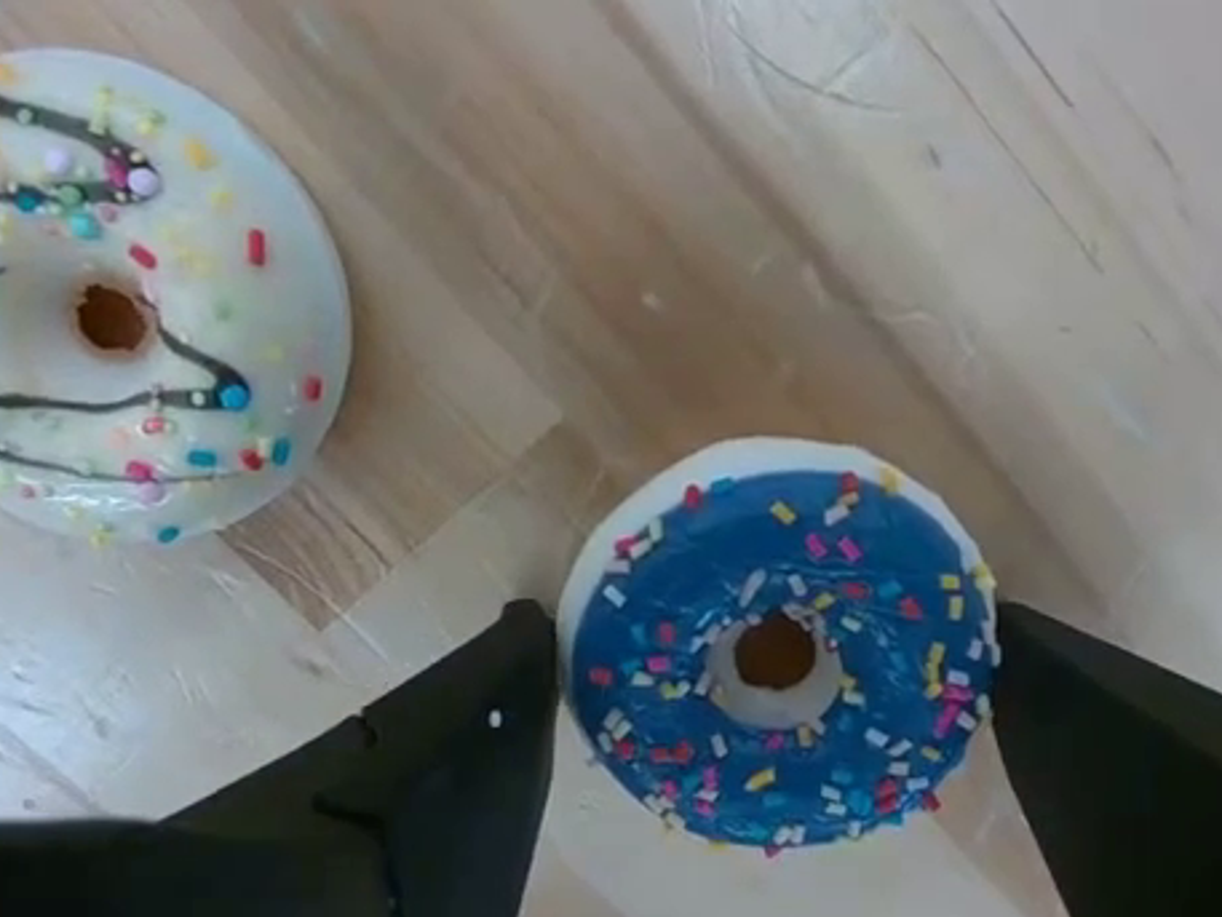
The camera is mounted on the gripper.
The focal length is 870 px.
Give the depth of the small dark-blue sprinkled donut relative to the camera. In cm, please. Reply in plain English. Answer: I'd say 8.2 cm.
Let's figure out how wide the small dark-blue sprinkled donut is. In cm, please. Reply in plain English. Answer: I'd say 4.2 cm.
